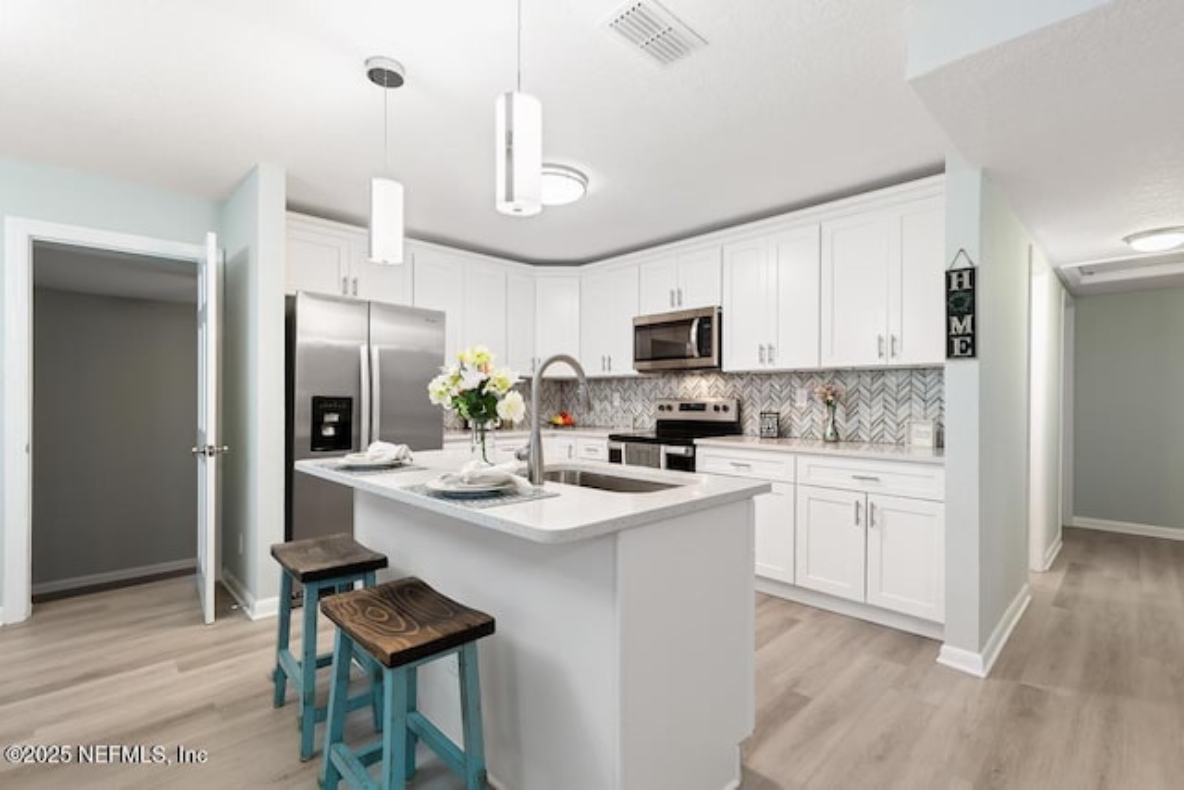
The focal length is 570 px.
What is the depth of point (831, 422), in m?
3.81
